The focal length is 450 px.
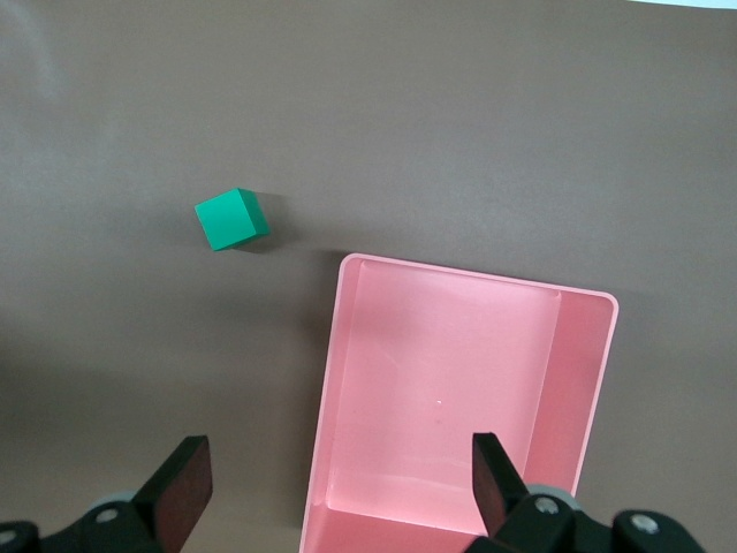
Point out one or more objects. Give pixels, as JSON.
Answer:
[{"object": "pink bin", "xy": [469, 277]}]

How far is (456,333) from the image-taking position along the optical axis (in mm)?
486

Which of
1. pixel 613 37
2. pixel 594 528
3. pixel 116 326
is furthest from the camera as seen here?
pixel 116 326

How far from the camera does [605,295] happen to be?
1.233ft

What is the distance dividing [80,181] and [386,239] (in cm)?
34.4

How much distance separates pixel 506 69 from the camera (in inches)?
17.83

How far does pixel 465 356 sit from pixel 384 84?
0.302 metres

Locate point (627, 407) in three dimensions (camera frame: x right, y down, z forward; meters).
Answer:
(0.283, 0.142, 0.488)

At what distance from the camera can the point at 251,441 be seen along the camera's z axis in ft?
1.689

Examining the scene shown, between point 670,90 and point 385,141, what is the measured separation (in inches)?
11.54

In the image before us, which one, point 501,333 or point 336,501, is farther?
point 336,501

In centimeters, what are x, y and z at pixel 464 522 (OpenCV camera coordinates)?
(10.9, 28.4, 51.4)

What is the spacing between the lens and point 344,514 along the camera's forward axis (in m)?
0.518

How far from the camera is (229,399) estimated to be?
51.0 centimetres

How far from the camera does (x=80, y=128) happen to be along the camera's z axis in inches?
18.90

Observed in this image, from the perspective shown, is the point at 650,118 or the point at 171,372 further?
the point at 171,372

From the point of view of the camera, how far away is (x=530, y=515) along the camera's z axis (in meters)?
0.101

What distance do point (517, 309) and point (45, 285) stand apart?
1.739 feet
